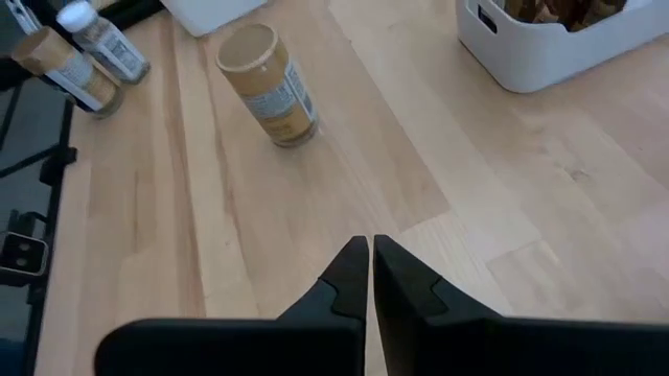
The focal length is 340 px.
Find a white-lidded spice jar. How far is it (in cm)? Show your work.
Position in the image: (98, 36)
Opposite edges: (91, 54), (117, 28)
Size in pixels = sqrt((117 - 91)^2 + (54 - 28)^2) = 37 px
True size: about 5.0 cm
Distance = focal length * true size / size in pixels = 340 * 5.0 / 37 = 45.9 cm
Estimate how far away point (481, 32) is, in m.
0.310
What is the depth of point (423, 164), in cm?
30.9
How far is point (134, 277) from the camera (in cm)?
33.9
